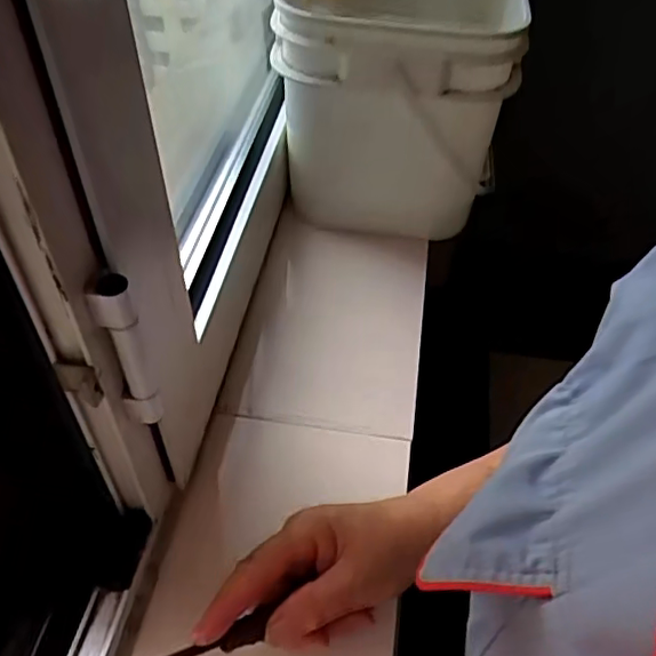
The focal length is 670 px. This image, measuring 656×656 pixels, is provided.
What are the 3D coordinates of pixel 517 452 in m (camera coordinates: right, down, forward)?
(0.086, 0.056, 0.304)

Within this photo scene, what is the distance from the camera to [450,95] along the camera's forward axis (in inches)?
20.06

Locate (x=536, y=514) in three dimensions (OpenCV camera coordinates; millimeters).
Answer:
(85, 76, 272)

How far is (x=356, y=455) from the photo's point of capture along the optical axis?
0.493 metres

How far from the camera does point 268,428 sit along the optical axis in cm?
49.1

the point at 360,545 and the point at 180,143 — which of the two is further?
the point at 180,143

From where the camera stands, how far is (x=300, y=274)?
0.698 metres

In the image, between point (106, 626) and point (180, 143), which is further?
point (180, 143)

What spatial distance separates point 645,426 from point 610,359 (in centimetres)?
4.7

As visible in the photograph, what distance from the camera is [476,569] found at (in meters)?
0.264

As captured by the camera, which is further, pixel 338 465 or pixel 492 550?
pixel 338 465

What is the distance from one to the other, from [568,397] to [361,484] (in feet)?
0.724

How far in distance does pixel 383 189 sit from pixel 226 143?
5.53 inches

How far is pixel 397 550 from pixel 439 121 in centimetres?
33.5

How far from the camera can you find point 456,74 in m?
0.503

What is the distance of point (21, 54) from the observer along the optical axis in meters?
0.234

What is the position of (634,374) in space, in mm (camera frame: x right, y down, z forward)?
(127, 19, 276)

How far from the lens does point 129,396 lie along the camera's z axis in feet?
1.128

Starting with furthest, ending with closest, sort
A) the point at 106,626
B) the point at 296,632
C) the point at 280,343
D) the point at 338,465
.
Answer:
the point at 280,343 > the point at 338,465 > the point at 106,626 > the point at 296,632

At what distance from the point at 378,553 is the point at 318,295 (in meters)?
0.384

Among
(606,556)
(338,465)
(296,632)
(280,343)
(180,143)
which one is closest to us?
(606,556)

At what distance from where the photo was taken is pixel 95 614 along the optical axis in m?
0.380

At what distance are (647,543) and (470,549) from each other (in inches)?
2.73
